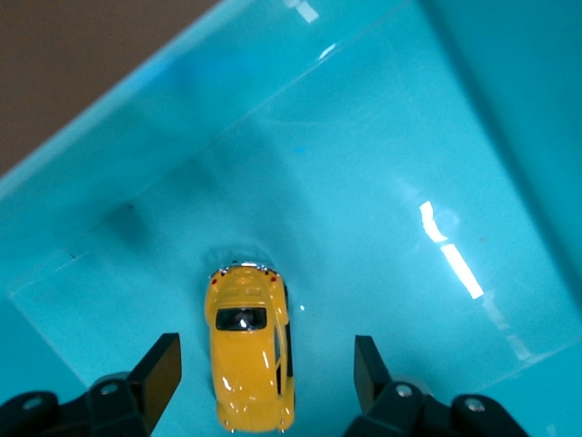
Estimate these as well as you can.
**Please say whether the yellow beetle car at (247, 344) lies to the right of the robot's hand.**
no

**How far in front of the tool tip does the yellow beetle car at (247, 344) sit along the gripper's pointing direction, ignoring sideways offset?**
2.1cm

